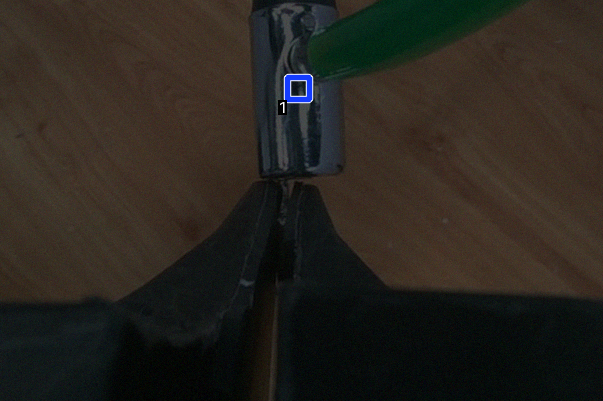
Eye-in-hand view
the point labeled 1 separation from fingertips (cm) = 4
